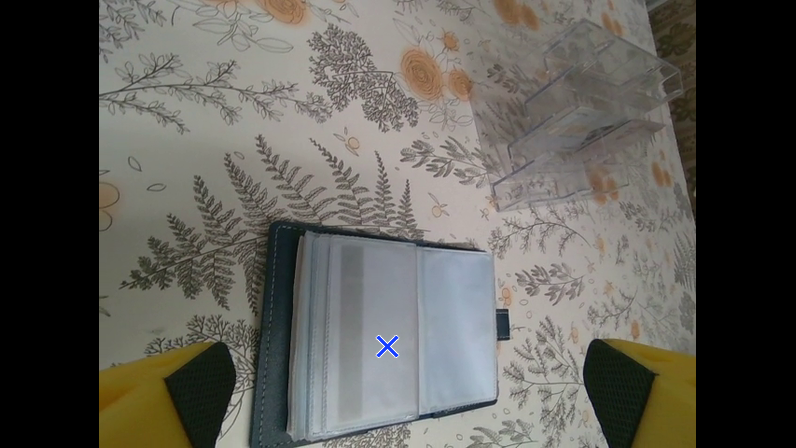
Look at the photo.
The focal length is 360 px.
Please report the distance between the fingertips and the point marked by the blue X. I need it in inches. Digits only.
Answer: 4.1
